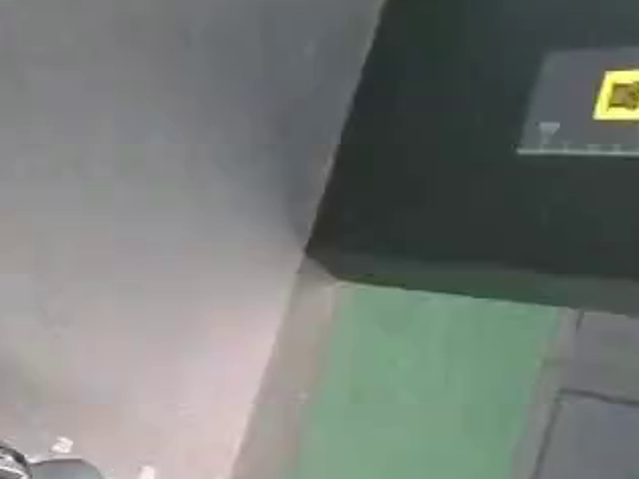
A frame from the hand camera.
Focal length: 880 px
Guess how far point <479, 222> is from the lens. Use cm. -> Approximately 40.5 cm.
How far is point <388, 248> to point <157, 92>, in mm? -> The distance is about 137 mm.
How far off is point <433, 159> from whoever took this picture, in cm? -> The depth is 43.1 cm.
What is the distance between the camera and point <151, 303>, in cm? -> About 35.4 cm.
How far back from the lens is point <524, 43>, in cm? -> Somewhere near 43.2 cm.
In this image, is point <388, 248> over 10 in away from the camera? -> yes
